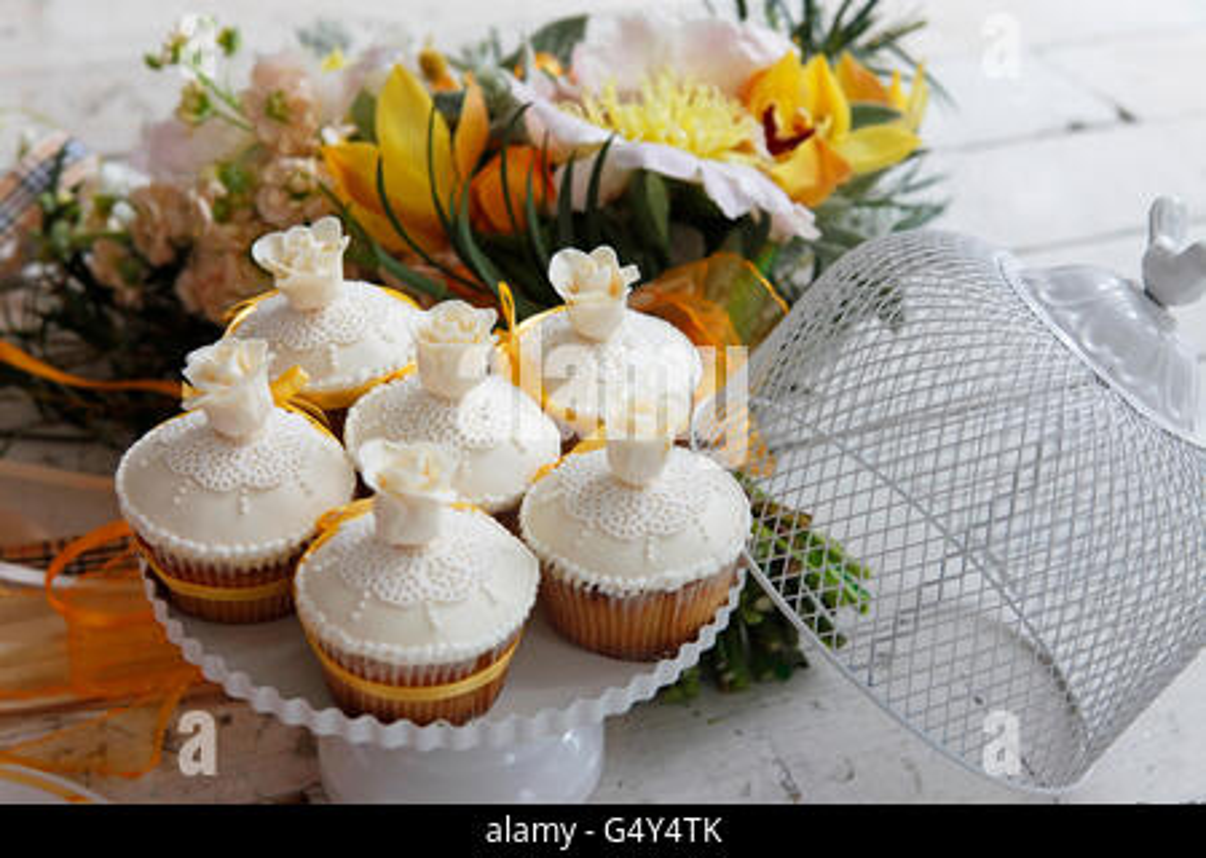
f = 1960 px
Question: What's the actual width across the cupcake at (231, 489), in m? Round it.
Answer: 0.07

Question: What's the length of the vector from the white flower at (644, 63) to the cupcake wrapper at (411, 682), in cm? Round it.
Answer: 31

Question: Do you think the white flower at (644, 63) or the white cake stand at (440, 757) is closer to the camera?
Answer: white cake stand

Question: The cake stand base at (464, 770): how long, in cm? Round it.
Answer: 10

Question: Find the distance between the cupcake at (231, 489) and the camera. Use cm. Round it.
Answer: 62

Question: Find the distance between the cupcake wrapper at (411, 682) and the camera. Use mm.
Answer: 603

